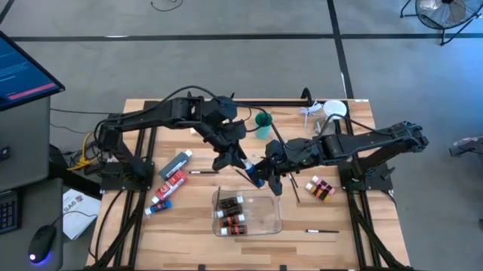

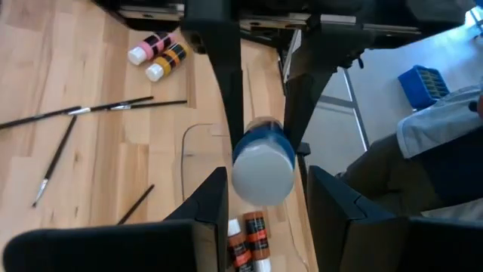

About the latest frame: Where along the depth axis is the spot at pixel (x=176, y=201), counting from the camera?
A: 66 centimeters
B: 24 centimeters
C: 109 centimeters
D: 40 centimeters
D: 40 centimeters
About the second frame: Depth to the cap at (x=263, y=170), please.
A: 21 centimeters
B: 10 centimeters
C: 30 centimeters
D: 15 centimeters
B: 10 centimeters
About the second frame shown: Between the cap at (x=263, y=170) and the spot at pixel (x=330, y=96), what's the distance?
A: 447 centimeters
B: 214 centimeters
B: 214 centimeters
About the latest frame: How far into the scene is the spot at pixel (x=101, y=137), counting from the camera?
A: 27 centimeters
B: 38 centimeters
B: 38 centimeters
